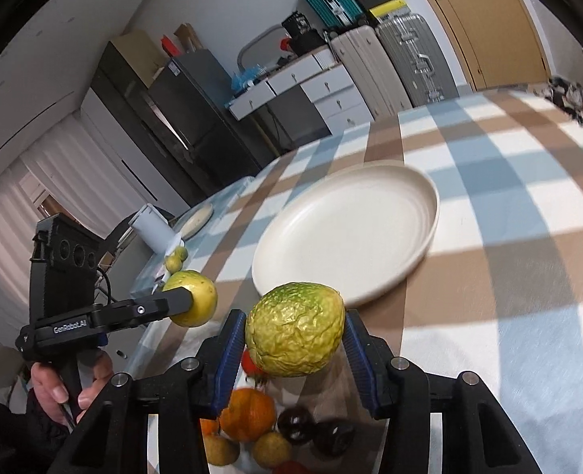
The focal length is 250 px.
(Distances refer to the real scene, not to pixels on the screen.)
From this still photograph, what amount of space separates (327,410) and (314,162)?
43.9cm

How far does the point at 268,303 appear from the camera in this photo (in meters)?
0.11

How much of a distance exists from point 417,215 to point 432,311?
100mm

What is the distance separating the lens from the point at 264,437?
0.12 metres

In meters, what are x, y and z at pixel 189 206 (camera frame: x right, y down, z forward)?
(-1.468, -0.449, 3.335)

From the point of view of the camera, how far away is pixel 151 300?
0.15 m

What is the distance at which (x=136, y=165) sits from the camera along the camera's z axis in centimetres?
303.1

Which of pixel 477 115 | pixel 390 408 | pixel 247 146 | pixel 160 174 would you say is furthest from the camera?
pixel 160 174

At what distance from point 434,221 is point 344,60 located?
5.884 ft

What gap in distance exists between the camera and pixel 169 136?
2487mm

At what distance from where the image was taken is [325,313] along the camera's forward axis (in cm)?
10.3

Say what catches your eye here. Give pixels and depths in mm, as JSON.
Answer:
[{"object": "empty cream plate", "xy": [346, 227], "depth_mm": 261}, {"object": "wrinkled yellow-green fruit", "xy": [295, 333], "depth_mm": 98}]

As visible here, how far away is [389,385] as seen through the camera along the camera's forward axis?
0.210 ft

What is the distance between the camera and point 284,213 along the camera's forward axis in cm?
31.5

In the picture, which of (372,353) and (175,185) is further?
(175,185)

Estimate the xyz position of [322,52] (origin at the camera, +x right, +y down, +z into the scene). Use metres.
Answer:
(0.223, -1.397, 1.468)

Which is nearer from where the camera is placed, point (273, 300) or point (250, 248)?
point (273, 300)

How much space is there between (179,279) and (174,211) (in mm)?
3710
